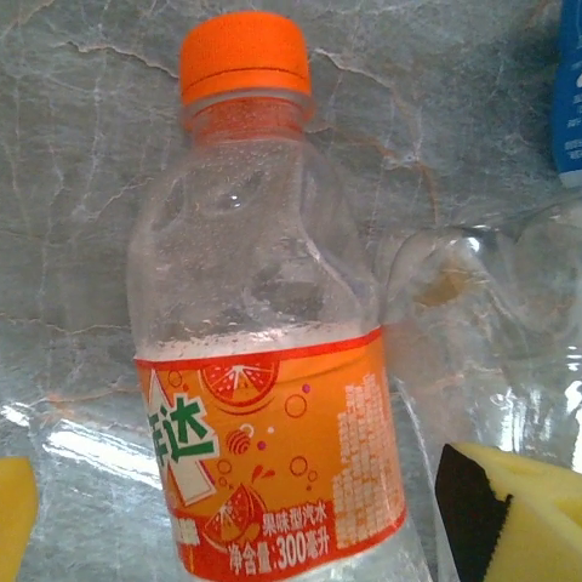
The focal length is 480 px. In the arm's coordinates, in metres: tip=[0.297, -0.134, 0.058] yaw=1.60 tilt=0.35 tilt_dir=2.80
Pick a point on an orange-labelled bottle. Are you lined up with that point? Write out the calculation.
Orange-labelled bottle: at (258, 364)
Spot straight below the gripper: (234, 468)
Offset right in the image ≈ 0.005 m
Offset up in the image ≈ 0.023 m
Image right, in the arm's axes = (cos(yaw), sin(yaw)) = (cos(1.60), sin(1.60)) = (-0.029, 1.000)
Image up, in the arm's axes = (-sin(yaw), cos(yaw)) = (-1.000, -0.029)
Move = offset right × image right + offset up × image up = 0.005 × (-0.029, 1.000) + 0.023 × (-1.000, -0.029) = (-0.023, 0.004) m
Target = tip + move = (0.297, -0.134) + (-0.023, 0.004) = (0.274, -0.130) m
Length of the move = √((-0.023)² + 0.004²) = 0.023 m
Lined up (within 0.02 m)? 0.023 ≥ 0.02, so no
